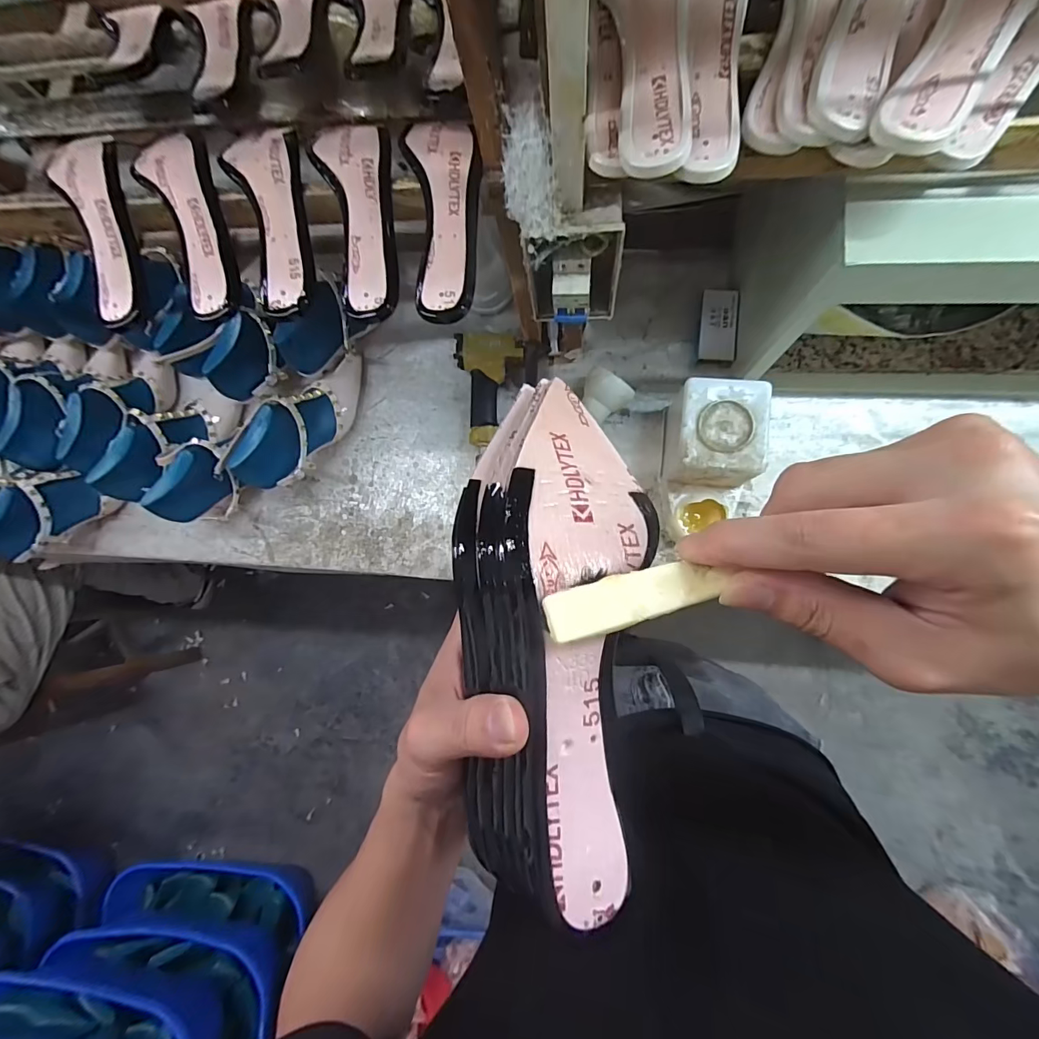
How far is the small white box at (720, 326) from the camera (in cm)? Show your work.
Edges: (720, 289), (715, 363)
Real span ≈ 10.9 cm
Span in pixels = √((720 − 715)² + (363 − 289)²) = 74 px
Focal length ≈ 440 px
Depth = focal length × real span ÷ span in pixels = 440 × 10.9 ÷ 74 = 64.8 cm
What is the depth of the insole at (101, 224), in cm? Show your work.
Edges: (76, 138), (118, 329)
Real span ≈ 18.9 cm
Span in pixels = √((118 − 76)² + (329 − 138)²) = 196 px
Depth = focal length × real span ÷ span in pixels = 440 × 18.9 ÷ 196 = 42.4 cm
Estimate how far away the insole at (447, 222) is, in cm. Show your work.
Edges: (436, 121), (455, 323)
Real span ≈ 18.1 cm
Span in pixels = √((455 − 436)² + (323 − 121)²) = 203 px
Depth = focal length × real span ÷ span in pixels = 440 × 18.1 ÷ 203 = 39.2 cm
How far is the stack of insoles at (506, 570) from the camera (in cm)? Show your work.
Edges: (566, 386), (520, 892)
Real span ≈ 22.7 cm
Span in pixels = √((566 − 520)² + (892 − 386)²) = 508 px
Depth = focal length × real span ÷ span in pixels = 440 × 22.7 ÷ 508 = 19.7 cm
